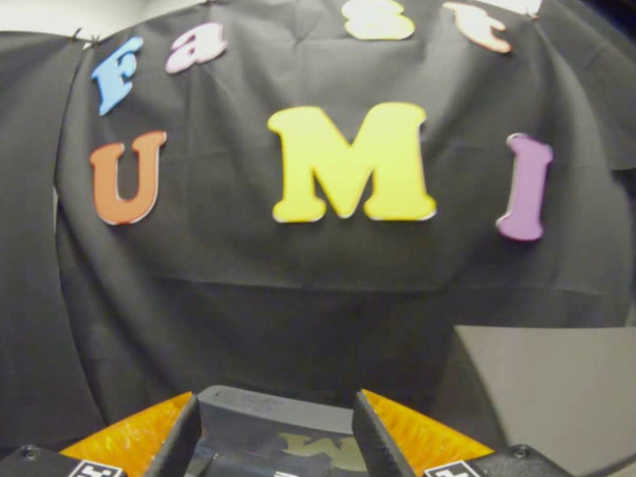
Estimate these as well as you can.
The black cloth wall at <273, 293> appears at a camera distance of 733 mm.
The direct distance between the surface at <217, 289> and the black cloth wall at <273, 293> works out to 154 mm.
The surface at <132, 406> and the surface at <120, 312> sit about 427 mm from each other.
